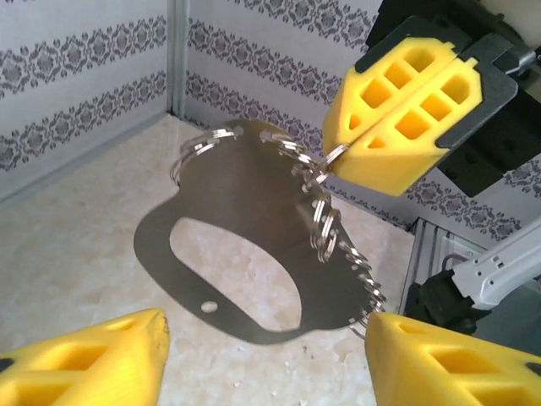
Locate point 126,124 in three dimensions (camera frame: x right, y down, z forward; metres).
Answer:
(-0.351, -0.205, 0.838)

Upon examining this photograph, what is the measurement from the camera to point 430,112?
5.15 inches

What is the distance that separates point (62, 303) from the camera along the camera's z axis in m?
0.50

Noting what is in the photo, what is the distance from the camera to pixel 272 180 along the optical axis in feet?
0.42

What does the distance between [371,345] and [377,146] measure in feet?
0.24

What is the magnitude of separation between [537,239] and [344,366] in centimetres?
32.3

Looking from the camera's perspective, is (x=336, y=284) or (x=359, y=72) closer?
(x=359, y=72)

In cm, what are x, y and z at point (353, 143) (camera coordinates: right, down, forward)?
(3.4, -2.4, 12.6)

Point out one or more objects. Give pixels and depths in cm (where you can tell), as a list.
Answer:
- keyring (253, 185)
- keys (326, 228): 14.0 cm

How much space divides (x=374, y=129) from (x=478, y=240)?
810mm

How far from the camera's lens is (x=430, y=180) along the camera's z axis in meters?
0.75

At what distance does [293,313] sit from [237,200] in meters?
0.48

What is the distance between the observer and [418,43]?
13.2 cm

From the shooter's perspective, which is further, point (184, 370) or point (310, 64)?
point (310, 64)

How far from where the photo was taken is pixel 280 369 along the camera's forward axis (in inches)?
19.59

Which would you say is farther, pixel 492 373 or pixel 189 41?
pixel 189 41

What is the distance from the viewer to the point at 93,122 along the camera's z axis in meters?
0.74

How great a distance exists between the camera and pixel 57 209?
0.62 metres
